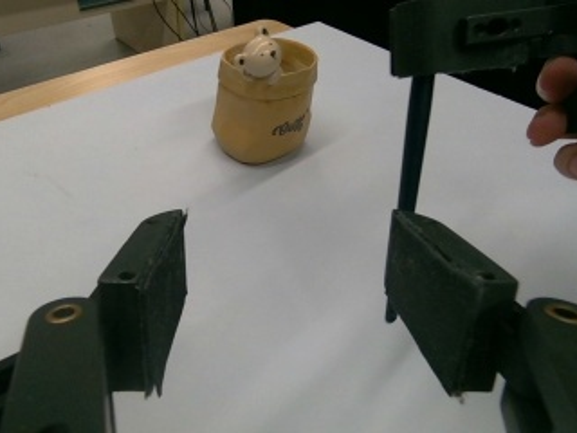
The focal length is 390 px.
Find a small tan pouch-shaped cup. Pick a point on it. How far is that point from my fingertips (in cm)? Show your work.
Where the fingertips would meet: pixel (278, 242), depth ≈ 11.4 cm
Small tan pouch-shaped cup: pixel (262, 112), depth ≈ 29.5 cm
Ahead = object depth − fingertip depth = 29.5 − 11.4 = 18.1 cm
Right of the fingertips ≈ 0.3 cm
Down from the fingertips ≈ -8.6 cm
Distance = √(ahead² + right² + down²) = √(18.1² + 0.3² + (-8.6)²) = 20.0 cm
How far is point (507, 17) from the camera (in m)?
0.118
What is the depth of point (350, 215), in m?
0.292
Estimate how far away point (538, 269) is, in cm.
26.1
